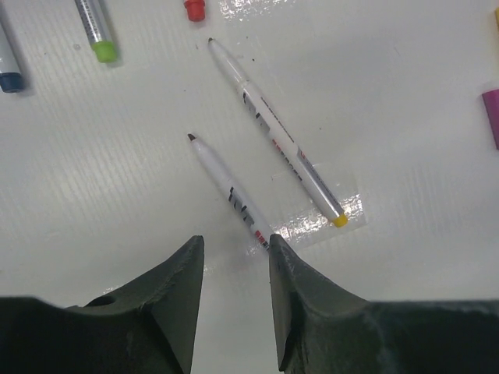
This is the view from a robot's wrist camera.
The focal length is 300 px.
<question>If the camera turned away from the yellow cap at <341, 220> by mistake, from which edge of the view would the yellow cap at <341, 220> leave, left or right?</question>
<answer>Right.</answer>
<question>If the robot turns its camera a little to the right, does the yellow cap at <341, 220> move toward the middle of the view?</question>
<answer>Yes.</answer>
